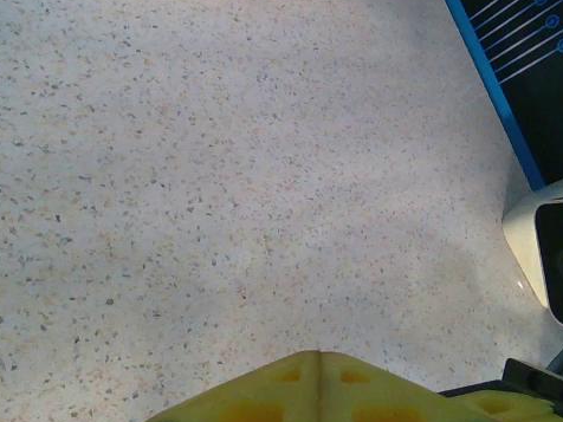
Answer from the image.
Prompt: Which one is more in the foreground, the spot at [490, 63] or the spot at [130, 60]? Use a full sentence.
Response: The spot at [490, 63] and the spot at [130, 60] differ in depth, and the closer of them is the spot at [130, 60].

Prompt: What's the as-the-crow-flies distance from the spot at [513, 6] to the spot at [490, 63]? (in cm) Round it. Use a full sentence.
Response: The straight-line distance between the spot at [513, 6] and the spot at [490, 63] is 8 cm.

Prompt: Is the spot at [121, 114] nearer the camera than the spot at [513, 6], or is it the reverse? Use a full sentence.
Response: Of the spot at [121, 114] and the spot at [513, 6], nearest the camera position is the spot at [121, 114].

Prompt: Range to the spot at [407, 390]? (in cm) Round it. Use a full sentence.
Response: The distance between the camera and the spot at [407, 390] comes out to 7 cm.

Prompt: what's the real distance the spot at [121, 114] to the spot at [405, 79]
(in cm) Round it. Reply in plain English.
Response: Straight-line distance, the spot at [121, 114] to the spot at [405, 79]: 32 cm.

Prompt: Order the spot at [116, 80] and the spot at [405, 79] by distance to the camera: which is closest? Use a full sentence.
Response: Of the spot at [116, 80] and the spot at [405, 79], the lower depth value goes to the spot at [116, 80].

